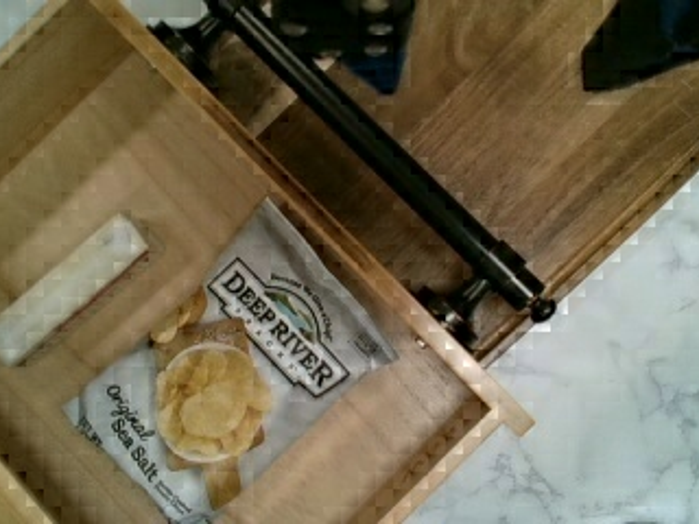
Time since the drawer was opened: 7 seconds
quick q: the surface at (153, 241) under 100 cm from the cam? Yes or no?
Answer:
Yes
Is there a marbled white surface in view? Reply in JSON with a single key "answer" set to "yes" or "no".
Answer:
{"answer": "yes"}
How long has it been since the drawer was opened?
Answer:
It has been 7 seconds since the drawer was opened.
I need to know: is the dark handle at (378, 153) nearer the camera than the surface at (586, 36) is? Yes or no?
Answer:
Yes
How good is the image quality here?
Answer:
The image is fairly low in quality, with blocky compression marks, though the larger lettering is still readable.
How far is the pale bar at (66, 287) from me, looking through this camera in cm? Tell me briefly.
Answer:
42.8 cm.
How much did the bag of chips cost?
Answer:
Can't tell from the photo.
